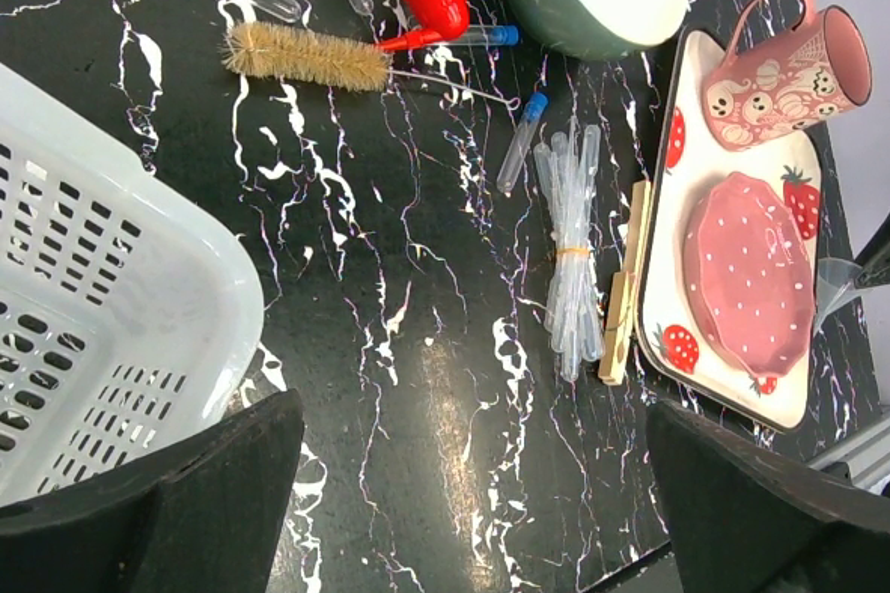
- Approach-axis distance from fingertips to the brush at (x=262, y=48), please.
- 0.231 m
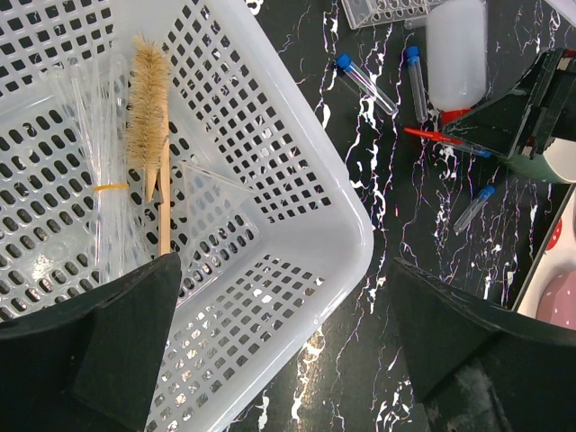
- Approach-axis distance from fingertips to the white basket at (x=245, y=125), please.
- 0.137 m
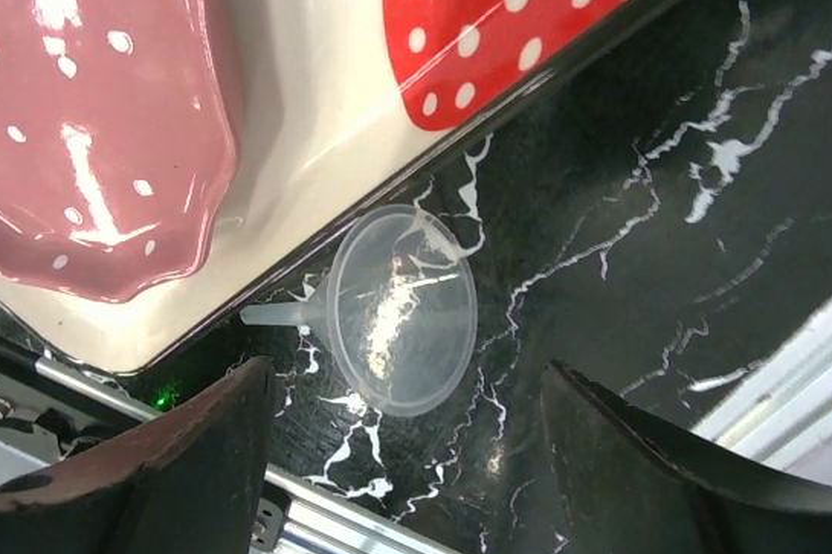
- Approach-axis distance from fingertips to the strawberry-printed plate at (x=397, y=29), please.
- 0.074 m
